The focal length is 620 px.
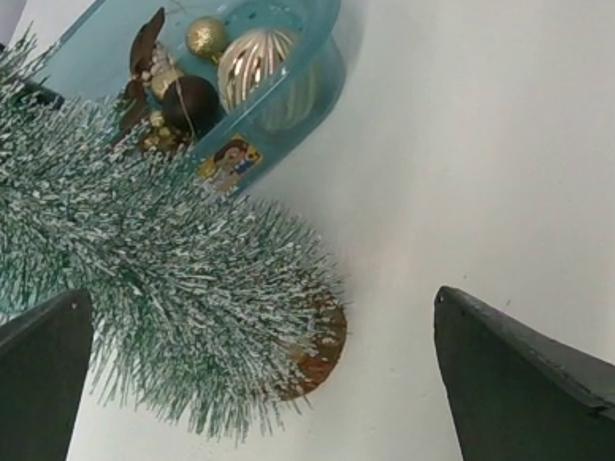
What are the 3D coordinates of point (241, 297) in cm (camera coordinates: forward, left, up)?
(30.4, 3.3, -3.3)

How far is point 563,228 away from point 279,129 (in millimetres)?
201

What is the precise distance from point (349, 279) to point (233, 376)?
11.5 centimetres

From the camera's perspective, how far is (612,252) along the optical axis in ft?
1.091

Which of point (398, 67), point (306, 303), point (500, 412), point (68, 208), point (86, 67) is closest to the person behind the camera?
point (500, 412)

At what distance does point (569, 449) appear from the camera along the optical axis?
8.6cm

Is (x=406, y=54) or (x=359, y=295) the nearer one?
(x=359, y=295)

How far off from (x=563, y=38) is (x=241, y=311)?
26.5cm

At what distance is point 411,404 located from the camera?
1.164 feet

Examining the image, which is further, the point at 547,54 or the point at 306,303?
the point at 547,54

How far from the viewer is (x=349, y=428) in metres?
0.367

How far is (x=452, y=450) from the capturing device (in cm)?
33.4

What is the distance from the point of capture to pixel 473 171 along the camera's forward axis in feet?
1.283

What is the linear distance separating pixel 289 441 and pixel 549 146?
0.776 feet

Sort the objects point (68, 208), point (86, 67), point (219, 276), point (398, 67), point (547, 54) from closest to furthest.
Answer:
point (68, 208) → point (219, 276) → point (547, 54) → point (398, 67) → point (86, 67)

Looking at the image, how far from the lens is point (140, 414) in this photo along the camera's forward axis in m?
0.452

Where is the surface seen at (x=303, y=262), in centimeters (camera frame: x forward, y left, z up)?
(33.9, 0.3, -1.7)

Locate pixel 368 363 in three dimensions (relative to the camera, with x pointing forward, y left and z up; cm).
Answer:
(37.7, -3.6, -8.0)

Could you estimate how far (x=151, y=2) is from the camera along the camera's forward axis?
1.834ft

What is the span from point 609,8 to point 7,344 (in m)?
0.400

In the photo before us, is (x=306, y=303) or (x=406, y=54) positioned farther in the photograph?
(x=406, y=54)

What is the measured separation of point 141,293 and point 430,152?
0.718 ft

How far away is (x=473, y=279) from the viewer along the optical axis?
1.195ft
